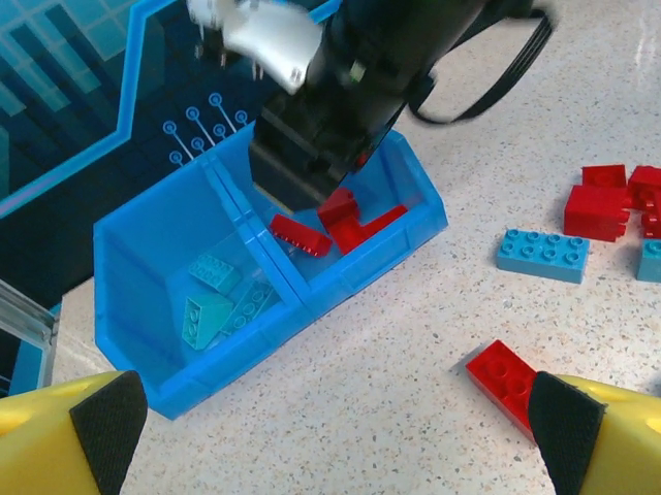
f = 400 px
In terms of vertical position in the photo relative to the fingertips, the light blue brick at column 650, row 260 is further up.
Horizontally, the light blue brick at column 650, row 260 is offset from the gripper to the right.
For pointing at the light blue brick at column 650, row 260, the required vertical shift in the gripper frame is down.
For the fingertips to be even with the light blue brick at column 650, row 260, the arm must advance 0.183 m.
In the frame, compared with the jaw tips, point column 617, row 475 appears lower.
